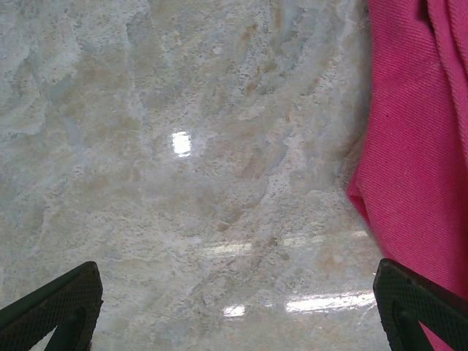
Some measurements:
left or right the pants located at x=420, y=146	right
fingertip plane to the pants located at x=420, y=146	77 mm
